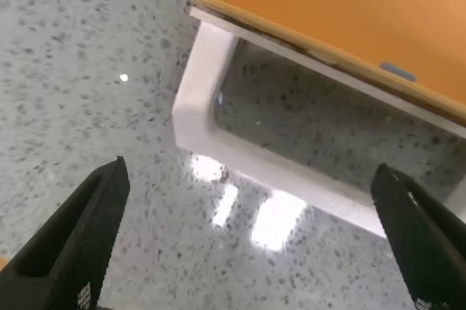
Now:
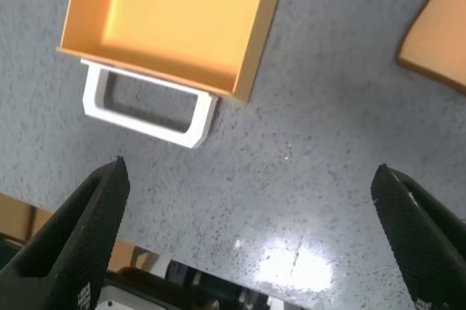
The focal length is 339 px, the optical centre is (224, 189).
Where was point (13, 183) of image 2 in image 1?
out of view
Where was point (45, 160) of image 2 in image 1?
[51, 195]
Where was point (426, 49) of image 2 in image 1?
out of view
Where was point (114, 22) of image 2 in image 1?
out of view
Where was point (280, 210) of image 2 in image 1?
out of view
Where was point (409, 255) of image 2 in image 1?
on the gripper
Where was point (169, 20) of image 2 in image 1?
out of view
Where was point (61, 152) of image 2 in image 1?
hidden
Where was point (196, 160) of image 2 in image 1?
hidden
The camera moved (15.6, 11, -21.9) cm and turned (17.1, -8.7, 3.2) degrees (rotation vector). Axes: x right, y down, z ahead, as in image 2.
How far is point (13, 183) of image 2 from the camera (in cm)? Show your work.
Same point in image 1: out of view, so can't triangulate
Depth by eye ≈ 45.0 cm
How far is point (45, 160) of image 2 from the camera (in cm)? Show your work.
Same point in image 1: (51, 195)
Lens distortion: small
Without the rotation = (51, 195) rotated by (-17.1, 8.7, -3.2) degrees = (108, 305)
Shift in y = 305 - 160 = 145 px
Pixels from centre = 305 - 189 = 116 px
Depth = (focal length × move down - pixels from centre × move ahead) / shift = (339 × 11 - 116 × (-21.9)) / 145 = (3729 - (-2540.4)) / 145 = 6269.4 / 145 = 43.2 cm
